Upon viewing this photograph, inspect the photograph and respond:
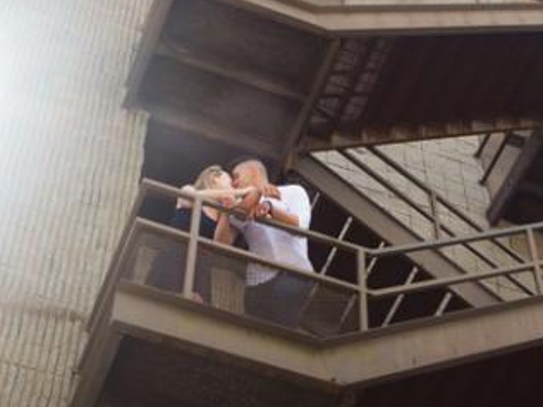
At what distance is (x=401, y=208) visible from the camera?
1338cm

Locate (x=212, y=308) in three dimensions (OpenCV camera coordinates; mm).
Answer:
(-370, 657, 7781)

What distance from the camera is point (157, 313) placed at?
7.69 metres

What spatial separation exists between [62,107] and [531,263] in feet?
14.1

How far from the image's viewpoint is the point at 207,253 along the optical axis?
26.6 feet

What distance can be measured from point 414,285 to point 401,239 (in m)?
2.32

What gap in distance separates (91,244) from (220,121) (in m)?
2.29

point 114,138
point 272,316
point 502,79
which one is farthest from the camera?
point 502,79

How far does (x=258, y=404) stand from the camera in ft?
26.4

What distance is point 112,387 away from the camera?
7.96 m

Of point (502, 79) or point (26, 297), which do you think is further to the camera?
point (502, 79)

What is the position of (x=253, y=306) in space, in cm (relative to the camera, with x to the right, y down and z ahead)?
(-12, 67, 811)

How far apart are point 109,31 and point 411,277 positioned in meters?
3.96

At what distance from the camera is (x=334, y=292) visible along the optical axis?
8272 mm

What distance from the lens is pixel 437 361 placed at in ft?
27.8

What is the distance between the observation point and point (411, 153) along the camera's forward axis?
47.7 ft

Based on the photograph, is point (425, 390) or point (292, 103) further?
point (292, 103)

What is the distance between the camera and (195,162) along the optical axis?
11552 mm

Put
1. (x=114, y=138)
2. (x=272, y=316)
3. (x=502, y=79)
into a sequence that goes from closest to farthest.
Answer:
(x=272, y=316)
(x=114, y=138)
(x=502, y=79)

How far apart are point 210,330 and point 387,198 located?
6.02 meters

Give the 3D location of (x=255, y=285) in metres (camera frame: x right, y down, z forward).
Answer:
(-0.11, 0.54, 8.14)

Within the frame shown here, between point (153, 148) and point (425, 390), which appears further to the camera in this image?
point (153, 148)

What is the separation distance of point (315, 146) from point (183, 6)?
1920 mm
